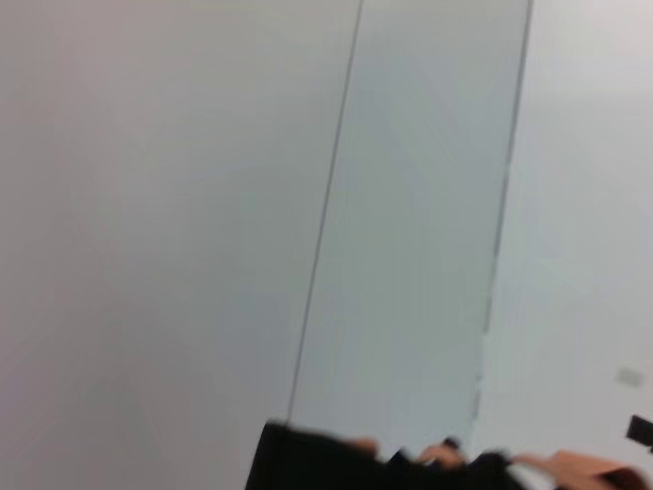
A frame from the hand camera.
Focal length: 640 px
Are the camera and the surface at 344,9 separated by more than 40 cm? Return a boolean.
true

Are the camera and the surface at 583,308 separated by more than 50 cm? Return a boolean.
true

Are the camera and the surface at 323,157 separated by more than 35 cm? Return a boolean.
true

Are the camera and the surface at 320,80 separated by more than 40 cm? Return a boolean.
true

